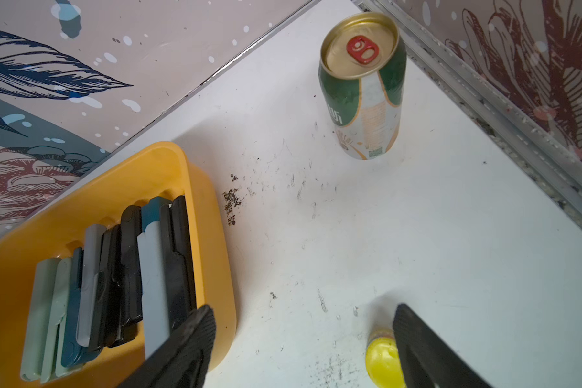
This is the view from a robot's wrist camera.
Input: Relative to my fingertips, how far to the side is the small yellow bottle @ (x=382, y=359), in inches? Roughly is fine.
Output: Right: 2 in.
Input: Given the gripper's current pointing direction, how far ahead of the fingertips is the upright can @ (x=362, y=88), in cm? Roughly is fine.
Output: 10 cm.
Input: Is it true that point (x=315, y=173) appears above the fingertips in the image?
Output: Yes.
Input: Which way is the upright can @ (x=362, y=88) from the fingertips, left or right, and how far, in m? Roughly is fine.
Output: Right: 0.04 m.
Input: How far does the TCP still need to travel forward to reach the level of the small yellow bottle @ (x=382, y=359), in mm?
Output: 32 mm.
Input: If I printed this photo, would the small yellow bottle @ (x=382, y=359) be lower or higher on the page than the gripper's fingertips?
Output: Lower.
